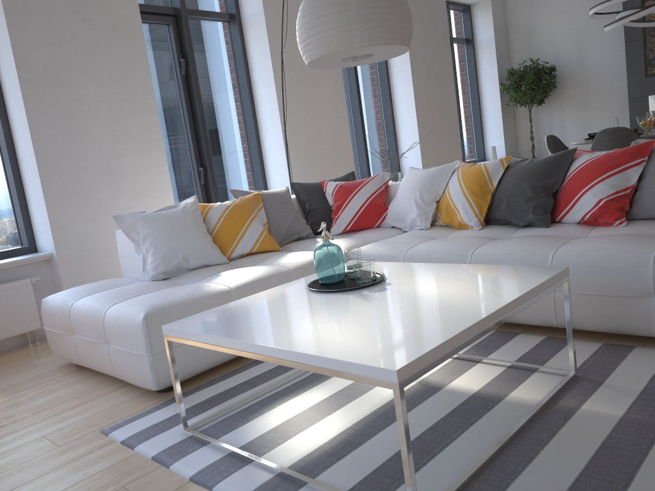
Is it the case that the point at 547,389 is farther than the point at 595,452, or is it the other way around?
the point at 547,389

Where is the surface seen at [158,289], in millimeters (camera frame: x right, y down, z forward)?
(-895, 232, 3000)

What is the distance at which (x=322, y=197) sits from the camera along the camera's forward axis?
4.29 metres

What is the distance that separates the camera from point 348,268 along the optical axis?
2.46m

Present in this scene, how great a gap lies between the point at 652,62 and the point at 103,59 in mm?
6716

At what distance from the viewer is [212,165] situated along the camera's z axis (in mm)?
5321

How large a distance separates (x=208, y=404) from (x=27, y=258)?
87.3 inches

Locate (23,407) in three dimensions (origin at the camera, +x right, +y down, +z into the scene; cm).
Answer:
(-147, 78, 274)

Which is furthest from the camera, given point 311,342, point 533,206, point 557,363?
point 533,206

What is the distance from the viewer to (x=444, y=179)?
12.2 ft

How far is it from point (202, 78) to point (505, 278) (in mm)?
4149

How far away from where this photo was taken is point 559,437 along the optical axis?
1774 millimetres

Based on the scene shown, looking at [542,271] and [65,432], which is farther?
[65,432]

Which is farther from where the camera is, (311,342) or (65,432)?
(65,432)

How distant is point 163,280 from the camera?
3.21 m

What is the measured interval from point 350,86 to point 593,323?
5.01 meters

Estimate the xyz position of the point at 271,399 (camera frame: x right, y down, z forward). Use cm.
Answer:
(-24, 65, 238)

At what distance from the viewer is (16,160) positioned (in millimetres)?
4102

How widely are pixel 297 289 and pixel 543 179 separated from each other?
1.66 metres

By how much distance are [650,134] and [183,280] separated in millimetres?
4643

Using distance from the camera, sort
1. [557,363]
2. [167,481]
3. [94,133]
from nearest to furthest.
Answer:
[167,481] → [557,363] → [94,133]

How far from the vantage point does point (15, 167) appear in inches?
161

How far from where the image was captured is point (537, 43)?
8.60 metres
